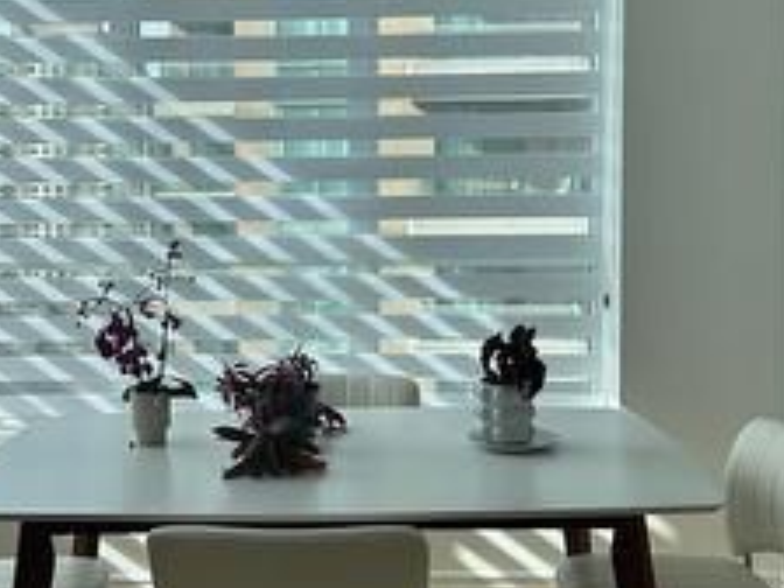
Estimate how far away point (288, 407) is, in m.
2.674
